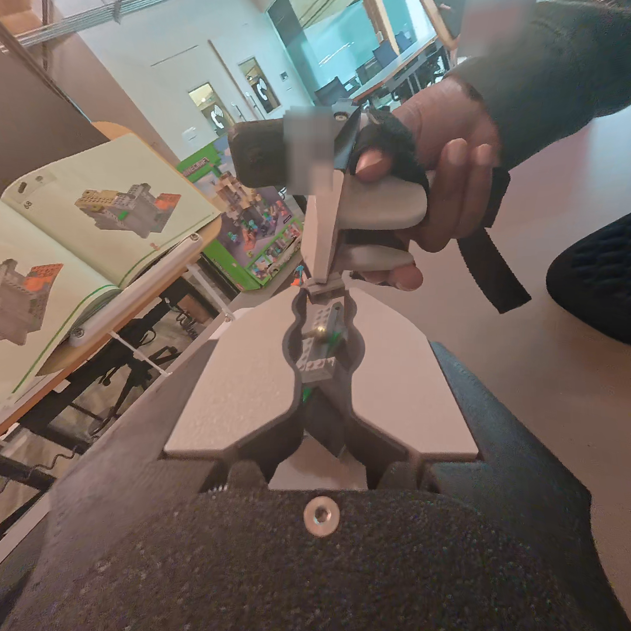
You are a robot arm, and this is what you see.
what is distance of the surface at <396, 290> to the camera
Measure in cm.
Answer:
37.4 centimetres.
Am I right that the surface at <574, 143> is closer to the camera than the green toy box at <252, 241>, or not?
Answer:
Yes.
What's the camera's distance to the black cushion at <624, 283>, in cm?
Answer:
20.0 centimetres.
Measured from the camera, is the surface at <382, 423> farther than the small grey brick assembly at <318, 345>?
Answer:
No.
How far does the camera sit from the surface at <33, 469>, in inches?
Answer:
60.0 inches.
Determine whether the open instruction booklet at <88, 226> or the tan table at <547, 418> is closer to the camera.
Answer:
The tan table.
